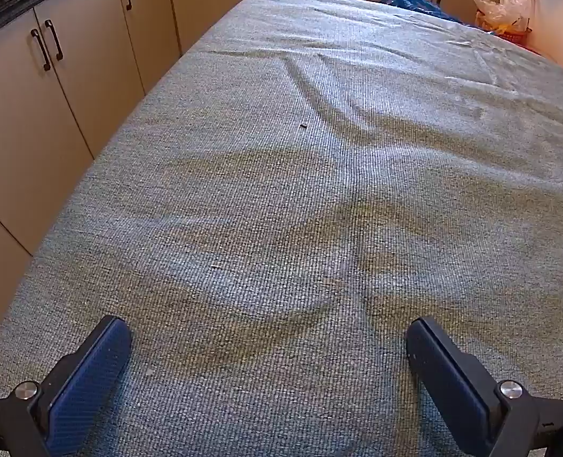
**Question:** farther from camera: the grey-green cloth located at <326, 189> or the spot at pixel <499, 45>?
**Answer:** spot at pixel <499, 45>

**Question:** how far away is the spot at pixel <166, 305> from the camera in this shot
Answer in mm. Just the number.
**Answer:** 113

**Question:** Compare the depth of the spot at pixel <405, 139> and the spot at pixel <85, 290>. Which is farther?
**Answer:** spot at pixel <405, 139>

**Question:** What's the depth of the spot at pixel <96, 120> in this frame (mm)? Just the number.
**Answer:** 892

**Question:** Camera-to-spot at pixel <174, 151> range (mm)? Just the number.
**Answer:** 162

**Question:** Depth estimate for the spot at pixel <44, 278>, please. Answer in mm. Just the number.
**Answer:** 114

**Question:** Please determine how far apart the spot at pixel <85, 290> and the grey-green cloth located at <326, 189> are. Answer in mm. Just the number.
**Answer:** 113

